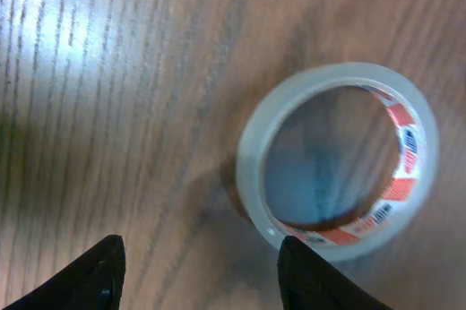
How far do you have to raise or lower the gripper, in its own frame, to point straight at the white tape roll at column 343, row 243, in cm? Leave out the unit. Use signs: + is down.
3.1
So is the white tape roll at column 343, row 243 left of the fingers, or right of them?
right
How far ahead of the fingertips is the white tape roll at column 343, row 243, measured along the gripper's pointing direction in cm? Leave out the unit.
3.6
